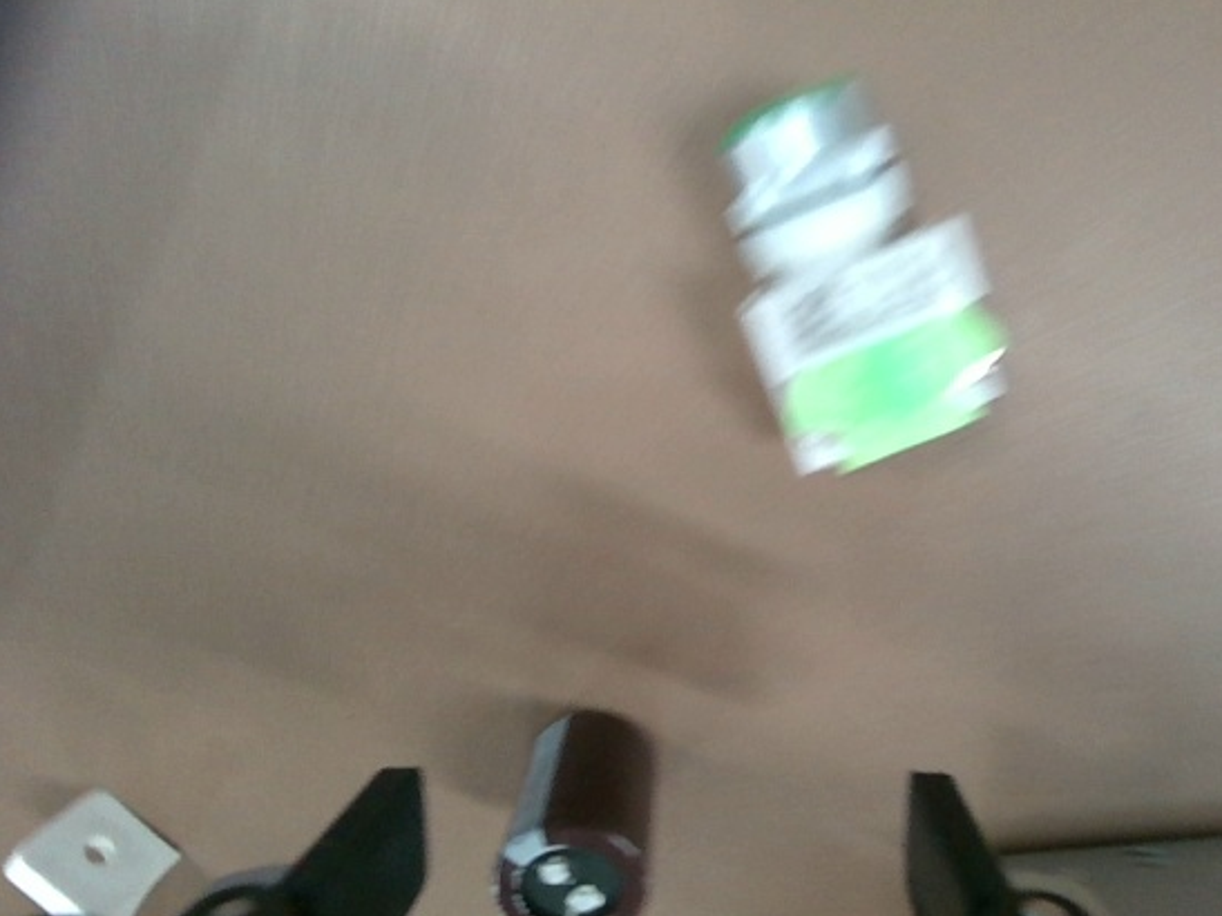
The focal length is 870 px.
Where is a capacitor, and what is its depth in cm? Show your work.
Pixel: (570, 874)
Opposite edges: (512, 824), (648, 833)
Size in the image = √((648 - 512)² + (833 - 824)²) = 136 px
Physical size ≈ 2.6 cm
Depth = focal length · physical size / size in the image = 870 · 2.6 / 136 = 16.6 cm
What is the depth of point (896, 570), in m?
0.191
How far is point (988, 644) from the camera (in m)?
0.197
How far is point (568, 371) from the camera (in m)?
0.178
